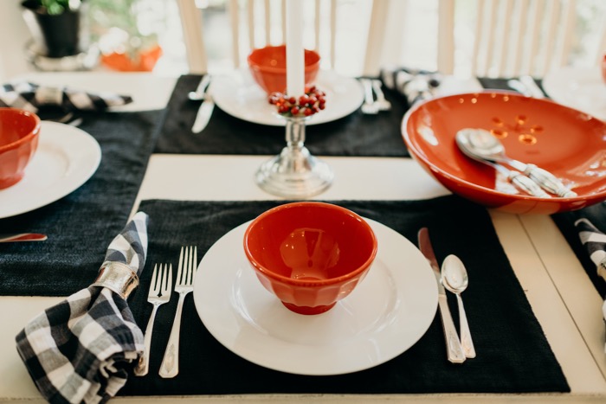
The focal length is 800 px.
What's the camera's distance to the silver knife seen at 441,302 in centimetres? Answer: 92.3 cm.
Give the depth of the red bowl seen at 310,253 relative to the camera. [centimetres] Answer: 94.0 cm.
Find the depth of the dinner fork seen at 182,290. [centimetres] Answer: 93.2 cm.
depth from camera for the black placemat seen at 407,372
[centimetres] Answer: 84.6 cm.
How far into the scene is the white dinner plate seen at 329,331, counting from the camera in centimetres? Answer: 86.7 cm.
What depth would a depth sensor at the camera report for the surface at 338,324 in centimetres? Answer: 87.6 cm.
